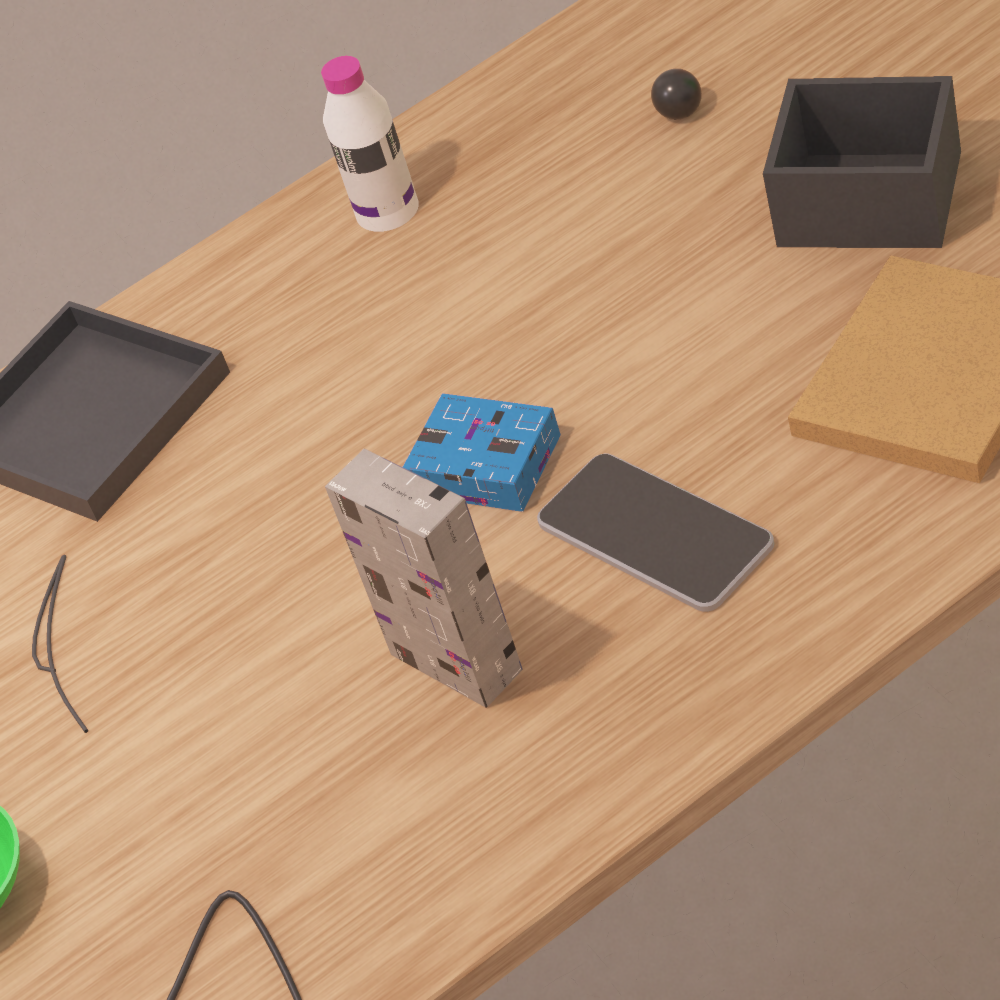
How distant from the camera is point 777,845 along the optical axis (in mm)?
2498

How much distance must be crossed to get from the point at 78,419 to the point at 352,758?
0.424 metres

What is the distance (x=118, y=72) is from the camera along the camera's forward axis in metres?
3.615

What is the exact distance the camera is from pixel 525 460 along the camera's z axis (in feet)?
5.886

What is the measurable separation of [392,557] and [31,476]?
396 mm

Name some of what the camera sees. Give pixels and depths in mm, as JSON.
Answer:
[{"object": "tray", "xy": [96, 406], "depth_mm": 1971}, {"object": "bin", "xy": [863, 139], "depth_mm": 1961}]

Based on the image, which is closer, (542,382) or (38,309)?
(542,382)

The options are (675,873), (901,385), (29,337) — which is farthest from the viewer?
(29,337)

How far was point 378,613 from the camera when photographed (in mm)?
1703

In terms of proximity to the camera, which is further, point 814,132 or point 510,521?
point 814,132

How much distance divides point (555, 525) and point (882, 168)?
354 millimetres

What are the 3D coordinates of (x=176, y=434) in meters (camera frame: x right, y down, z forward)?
(-0.240, -0.049, 1.934)

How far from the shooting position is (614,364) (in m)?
1.882

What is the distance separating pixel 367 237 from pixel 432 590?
0.502m

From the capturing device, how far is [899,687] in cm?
259.4

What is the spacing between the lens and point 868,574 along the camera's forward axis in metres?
1.695

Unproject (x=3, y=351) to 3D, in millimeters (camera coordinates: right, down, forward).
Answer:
(-621, -186, 3258)

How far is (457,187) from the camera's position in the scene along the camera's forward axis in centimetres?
205.8
